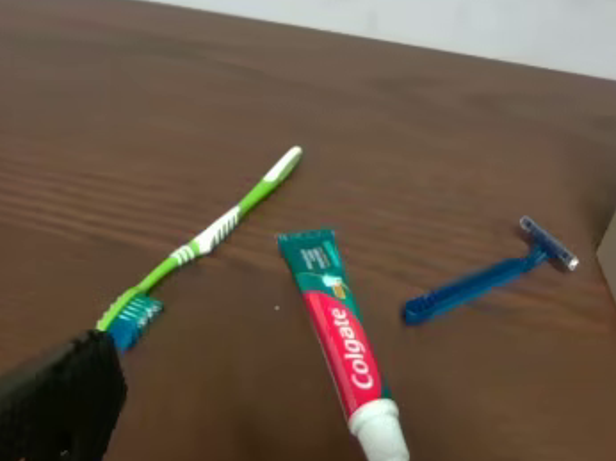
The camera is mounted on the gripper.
> I want to add a text label beside the tube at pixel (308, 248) on its side facing the gripper. Should it go to the right or left of the tube?
right
> If someone wants the gripper to back off from the tube, which way, right or left, should they move it in the camera's view?
right
